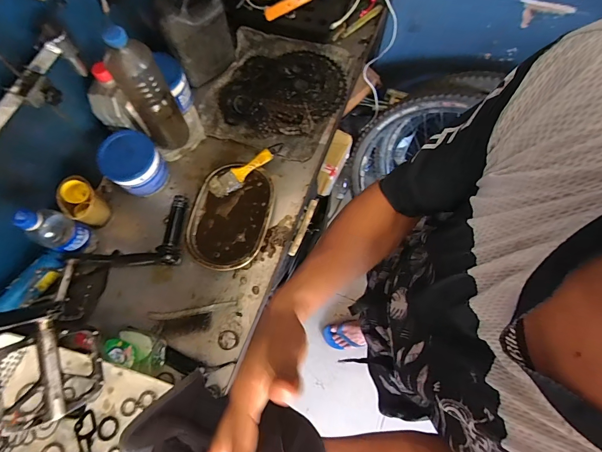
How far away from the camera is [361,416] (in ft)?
4.183

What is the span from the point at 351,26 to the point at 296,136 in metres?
0.317

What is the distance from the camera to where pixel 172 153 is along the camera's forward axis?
0.730 metres

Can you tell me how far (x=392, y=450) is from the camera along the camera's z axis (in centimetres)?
37.8

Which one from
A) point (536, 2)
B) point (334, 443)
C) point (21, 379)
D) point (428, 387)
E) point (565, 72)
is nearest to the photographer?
point (565, 72)

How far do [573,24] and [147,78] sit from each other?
1069 mm

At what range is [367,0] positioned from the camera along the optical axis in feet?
2.684

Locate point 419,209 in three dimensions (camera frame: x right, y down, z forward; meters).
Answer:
(0.137, -0.020, 0.394)

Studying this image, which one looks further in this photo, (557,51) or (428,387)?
(428,387)

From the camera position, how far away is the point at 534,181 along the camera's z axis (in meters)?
0.226

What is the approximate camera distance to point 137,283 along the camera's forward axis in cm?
66.4

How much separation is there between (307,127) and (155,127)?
0.303 meters

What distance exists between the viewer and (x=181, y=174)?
72.4 centimetres

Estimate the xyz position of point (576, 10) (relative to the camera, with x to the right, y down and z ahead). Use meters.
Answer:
(0.702, -0.549, 0.865)

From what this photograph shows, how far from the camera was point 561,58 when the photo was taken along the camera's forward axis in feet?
0.711

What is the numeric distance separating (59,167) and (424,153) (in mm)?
622

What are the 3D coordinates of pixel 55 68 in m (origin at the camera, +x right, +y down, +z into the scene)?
(-0.391, -0.251, 0.542)

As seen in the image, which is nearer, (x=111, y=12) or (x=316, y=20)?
(x=111, y=12)

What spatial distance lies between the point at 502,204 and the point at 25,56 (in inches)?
25.42

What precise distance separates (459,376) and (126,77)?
24.10 inches

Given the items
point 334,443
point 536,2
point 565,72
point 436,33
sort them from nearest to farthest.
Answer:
point 565,72
point 334,443
point 536,2
point 436,33

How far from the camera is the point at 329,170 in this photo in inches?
45.64
